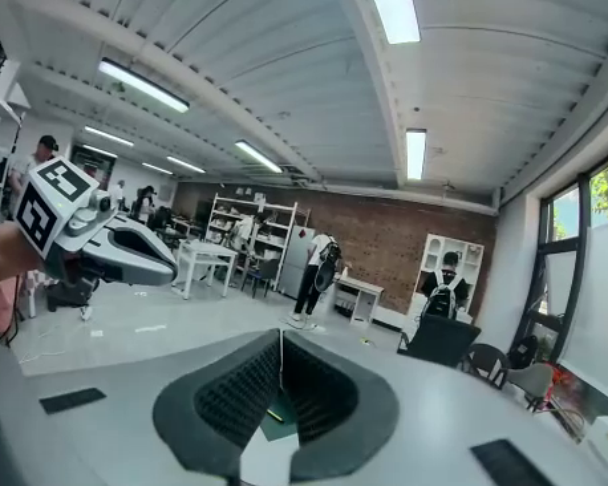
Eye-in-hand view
does the spot at (x=209, y=201) sit closer to the lens than the spot at (x=355, y=190) does
True or false? false
The spot at (x=292, y=121) closer than the spot at (x=417, y=291)? True or false? true
depth of the spot at (x=142, y=110)
Report lengths in metres. 2.85 m
Looking at this photo, what's the depth of the spot at (x=125, y=152), in metres? 4.24 m
Check whether the distance from the camera to the spot at (x=418, y=183) is below 2 m. True or false? false
